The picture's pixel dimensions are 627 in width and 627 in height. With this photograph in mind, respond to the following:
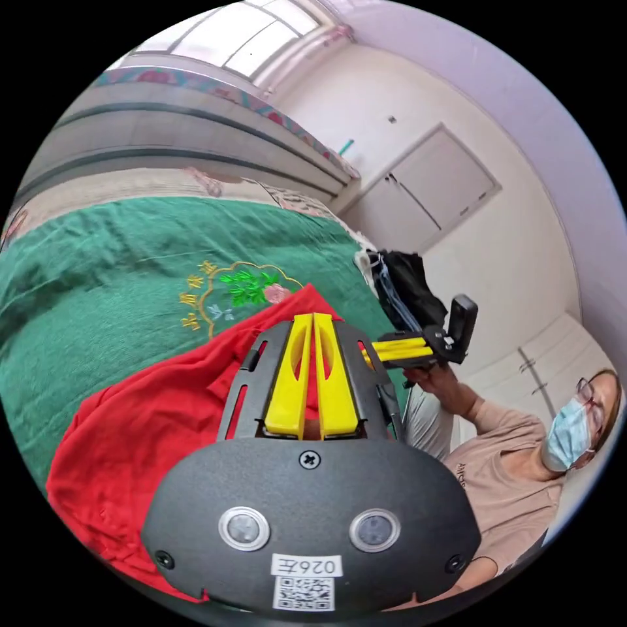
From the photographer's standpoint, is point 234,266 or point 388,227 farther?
point 388,227

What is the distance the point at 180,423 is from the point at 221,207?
597mm

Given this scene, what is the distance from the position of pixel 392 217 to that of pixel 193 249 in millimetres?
2921

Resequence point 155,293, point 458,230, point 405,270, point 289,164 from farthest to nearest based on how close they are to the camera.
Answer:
point 458,230, point 289,164, point 405,270, point 155,293

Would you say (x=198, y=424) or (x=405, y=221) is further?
(x=405, y=221)

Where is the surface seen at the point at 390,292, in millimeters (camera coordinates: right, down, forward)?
(377, -140, 866)

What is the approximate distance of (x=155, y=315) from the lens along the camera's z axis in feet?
0.83

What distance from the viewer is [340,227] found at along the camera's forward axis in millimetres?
1152

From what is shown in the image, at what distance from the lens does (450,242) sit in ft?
7.39

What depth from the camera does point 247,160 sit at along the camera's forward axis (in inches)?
45.26

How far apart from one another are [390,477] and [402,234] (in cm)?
312.1

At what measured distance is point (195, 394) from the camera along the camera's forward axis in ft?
0.74

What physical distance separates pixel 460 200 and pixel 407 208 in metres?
0.86

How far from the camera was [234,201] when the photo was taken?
545 millimetres

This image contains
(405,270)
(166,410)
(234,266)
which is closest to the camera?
(166,410)

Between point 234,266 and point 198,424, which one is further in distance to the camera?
point 234,266

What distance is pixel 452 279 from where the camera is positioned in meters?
2.47

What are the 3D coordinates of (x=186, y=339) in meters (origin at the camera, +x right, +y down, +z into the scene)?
(-0.228, 0.032, 0.278)

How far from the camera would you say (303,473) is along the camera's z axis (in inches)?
1.68

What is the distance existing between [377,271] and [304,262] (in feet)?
1.52

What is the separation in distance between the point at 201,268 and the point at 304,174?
2145mm

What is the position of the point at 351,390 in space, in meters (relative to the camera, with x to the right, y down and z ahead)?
(0.016, 0.030, 0.076)

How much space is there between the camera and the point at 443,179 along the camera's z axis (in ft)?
5.81
